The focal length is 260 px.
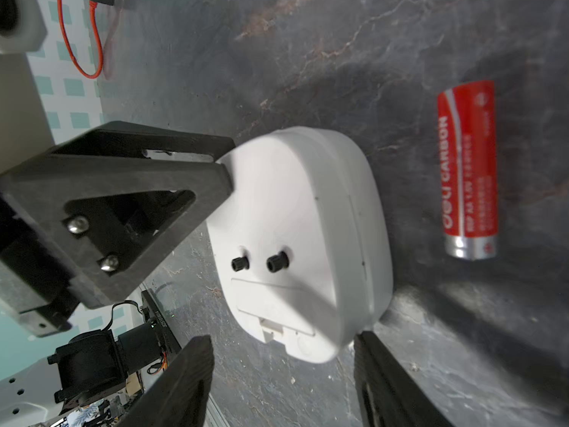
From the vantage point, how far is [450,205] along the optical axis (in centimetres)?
7.9

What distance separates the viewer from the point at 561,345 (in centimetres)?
7.6

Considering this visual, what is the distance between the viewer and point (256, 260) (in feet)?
0.402

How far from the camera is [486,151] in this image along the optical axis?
2.82 inches

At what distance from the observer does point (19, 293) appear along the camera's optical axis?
0.339 ft

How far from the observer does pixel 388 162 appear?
0.337 ft

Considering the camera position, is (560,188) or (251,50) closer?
(560,188)

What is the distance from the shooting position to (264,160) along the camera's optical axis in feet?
0.345

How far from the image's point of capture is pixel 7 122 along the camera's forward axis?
0.110 metres

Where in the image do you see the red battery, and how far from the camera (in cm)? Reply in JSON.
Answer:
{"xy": [470, 170], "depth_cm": 7.3}

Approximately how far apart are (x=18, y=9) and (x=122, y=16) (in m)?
0.272

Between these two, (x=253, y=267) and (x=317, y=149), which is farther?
(x=253, y=267)

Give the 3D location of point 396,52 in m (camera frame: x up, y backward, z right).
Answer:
(0.055, -0.092, 0.041)

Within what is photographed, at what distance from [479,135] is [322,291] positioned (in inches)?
2.64

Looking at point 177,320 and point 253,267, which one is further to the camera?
point 177,320

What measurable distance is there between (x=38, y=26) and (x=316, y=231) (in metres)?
0.141

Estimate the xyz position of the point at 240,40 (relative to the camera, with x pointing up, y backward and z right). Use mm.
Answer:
(99, -154, -27)

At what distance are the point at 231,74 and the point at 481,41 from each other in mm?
137
